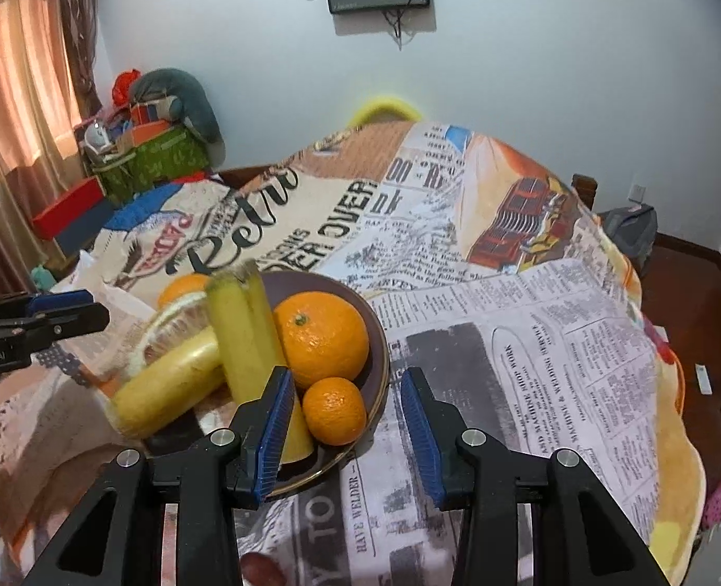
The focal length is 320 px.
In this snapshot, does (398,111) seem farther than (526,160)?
Yes

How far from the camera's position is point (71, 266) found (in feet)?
2.40

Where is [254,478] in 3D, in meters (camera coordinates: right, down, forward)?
(-0.025, 0.044, 0.065)

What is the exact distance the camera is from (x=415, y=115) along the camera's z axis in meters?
1.21

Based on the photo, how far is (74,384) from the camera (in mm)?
203

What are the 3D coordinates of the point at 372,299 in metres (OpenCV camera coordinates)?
(0.010, 0.005, 0.268)

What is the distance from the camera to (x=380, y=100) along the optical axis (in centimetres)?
121.0

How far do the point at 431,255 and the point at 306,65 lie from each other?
1.31 m

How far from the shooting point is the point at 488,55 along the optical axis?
952 millimetres

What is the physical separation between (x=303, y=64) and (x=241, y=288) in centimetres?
142.9

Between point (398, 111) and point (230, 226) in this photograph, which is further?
point (398, 111)

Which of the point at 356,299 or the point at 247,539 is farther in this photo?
the point at 356,299

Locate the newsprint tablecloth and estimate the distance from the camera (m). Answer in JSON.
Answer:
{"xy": [537, 318], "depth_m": 0.235}

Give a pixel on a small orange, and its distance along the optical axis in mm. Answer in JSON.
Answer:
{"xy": [335, 411], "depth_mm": 154}

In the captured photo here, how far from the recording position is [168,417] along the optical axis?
159 mm

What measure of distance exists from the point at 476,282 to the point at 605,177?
1.44 meters

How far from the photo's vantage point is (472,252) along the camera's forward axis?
317mm

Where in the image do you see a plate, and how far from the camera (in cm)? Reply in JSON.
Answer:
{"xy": [381, 370], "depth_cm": 20.1}

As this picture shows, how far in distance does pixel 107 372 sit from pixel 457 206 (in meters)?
0.43

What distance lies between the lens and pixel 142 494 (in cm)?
5.2
